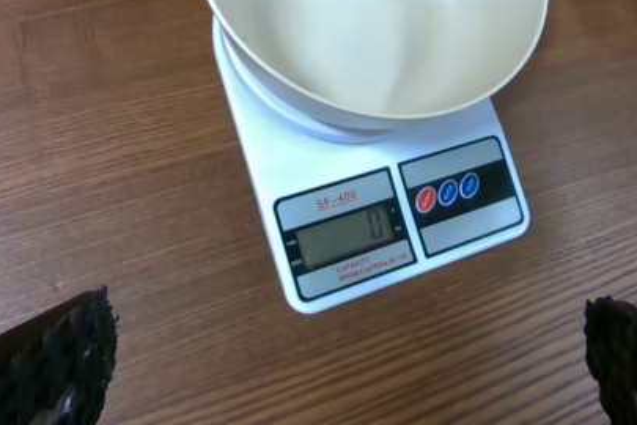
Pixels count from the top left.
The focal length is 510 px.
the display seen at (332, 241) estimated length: 2 inches
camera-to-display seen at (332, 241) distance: 11 inches
